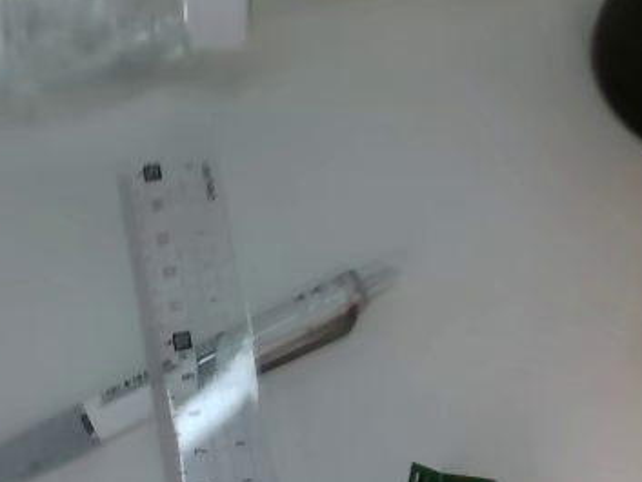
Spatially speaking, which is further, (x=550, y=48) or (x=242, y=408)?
(x=550, y=48)

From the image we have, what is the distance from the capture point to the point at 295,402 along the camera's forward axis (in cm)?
29.7

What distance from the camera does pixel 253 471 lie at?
0.288 meters

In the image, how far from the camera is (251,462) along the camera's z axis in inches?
11.38

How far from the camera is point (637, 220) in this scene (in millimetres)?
323

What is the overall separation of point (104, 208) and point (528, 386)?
131 millimetres

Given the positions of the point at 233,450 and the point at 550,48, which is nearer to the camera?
the point at 233,450

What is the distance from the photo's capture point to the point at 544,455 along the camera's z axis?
0.961 feet

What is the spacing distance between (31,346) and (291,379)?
0.073m

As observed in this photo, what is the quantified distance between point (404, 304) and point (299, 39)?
0.095 metres

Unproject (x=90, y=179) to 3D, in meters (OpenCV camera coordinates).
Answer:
(-0.069, -0.019, 0.326)

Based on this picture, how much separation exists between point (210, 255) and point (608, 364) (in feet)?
0.373

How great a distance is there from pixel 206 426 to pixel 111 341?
0.037 metres

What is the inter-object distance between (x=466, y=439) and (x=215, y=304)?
0.078 m

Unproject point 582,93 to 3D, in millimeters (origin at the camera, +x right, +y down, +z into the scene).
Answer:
(79, -44, 341)

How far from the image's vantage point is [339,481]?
0.288 metres

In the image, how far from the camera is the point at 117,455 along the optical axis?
28.9cm

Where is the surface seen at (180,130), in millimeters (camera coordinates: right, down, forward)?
(-43, -34, 334)

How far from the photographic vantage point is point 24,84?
1.080 ft

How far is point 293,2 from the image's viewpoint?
1.165 ft
